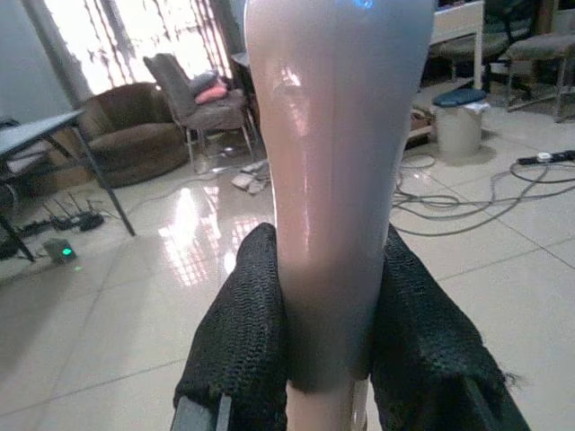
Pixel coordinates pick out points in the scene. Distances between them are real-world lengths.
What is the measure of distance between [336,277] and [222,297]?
0.072 feet

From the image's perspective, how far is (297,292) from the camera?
0.07m

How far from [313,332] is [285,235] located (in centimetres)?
2.0

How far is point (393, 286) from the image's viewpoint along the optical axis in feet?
0.23

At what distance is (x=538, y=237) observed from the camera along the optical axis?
1.13 meters

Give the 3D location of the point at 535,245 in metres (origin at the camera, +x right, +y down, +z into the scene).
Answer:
(0.740, 0.088, 1.107)

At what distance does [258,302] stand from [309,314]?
0.01 metres

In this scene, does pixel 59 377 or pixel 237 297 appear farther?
pixel 59 377

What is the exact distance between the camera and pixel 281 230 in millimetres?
63

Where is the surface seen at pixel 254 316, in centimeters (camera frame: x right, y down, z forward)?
(-0.6, 1.6, 6.0)

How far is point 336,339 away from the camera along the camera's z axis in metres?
0.07

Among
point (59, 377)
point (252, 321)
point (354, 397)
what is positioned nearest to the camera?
point (252, 321)

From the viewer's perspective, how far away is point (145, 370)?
1.02 meters

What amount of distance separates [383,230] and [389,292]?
0.048 ft

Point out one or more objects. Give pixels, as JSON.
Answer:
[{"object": "broom handle", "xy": [328, 179]}]

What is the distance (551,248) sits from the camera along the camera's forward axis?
3.548 feet

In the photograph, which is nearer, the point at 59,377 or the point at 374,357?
the point at 374,357

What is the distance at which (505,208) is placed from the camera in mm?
1297
